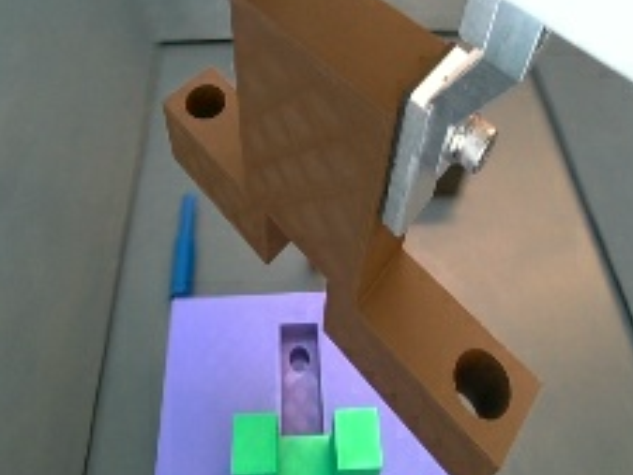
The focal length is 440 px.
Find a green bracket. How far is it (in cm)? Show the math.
Position in the image: (265, 465)
Endpoints: (231, 460), (380, 452)
Span in the image = √((380 − 231)² + (460 − 452)²) = 149 px
Real span ≈ 9.9 cm
Depth = focal length × real span / span in the image = 440 × 9.9 / 149 = 29.2 cm
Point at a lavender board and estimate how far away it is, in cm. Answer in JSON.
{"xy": [223, 361], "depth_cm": 37.7}
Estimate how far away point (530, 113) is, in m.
0.582
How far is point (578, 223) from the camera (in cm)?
50.2
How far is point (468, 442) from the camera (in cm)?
15.0
